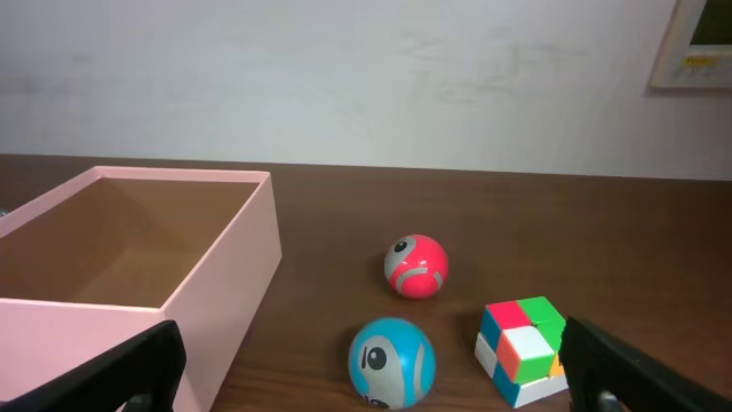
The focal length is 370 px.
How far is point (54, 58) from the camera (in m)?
0.609
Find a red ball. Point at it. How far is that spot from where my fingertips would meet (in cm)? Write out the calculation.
Where the fingertips would meet: at (361, 341), depth ≈ 9.5 cm
Red ball: at (416, 266), depth ≈ 32.7 cm
Forward = object depth - fingertip depth = 32.7 - 9.5 = 23.2 cm
Right of the fingertips ≈ 4.8 cm
Down from the fingertips ≈ 1.9 cm
Distance = sqrt(forward^2 + right^2 + down^2) = sqrt(23.2^2 + 4.8^2 + 1.9^2) = 23.8 cm
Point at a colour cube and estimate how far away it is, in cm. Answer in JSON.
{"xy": [524, 348], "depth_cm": 24.2}
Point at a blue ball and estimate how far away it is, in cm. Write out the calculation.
Location: (391, 362)
Edges: (348, 363), (435, 363)
Apparent size = 435 - 348 = 87 px
Actual size ≈ 5.7 cm
Depth = focal length * actual size / apparent size = 370 * 5.7 / 87 = 24.2 cm
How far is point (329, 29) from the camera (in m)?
0.546
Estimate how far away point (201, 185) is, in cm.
37.4
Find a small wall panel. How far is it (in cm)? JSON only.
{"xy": [695, 40], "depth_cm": 48.3}
